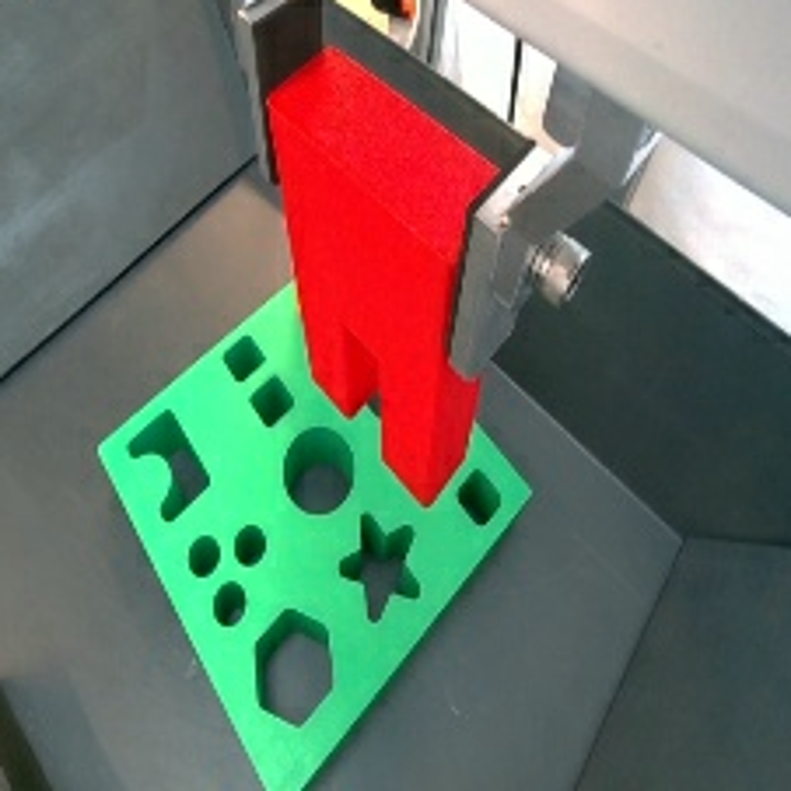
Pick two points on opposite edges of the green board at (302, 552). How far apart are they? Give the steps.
Physical size ≈ 24.1 cm
Opposite edges: (130, 419), (415, 640)
Size in pixels = √((415 - 130)² + (640 - 419)²) = 361 px
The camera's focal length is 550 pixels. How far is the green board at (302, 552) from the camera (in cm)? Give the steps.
Depth = focal length · physical size / size in pixels = 550 · 24.1 / 361 = 36.7 cm
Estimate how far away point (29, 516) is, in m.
0.435
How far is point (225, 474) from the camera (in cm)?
39.8
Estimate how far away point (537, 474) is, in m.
0.455
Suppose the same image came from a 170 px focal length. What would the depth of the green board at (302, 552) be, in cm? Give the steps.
Depth = focal length · physical size / size in pixels = 170 · 24.1 / 361 = 11.3 cm
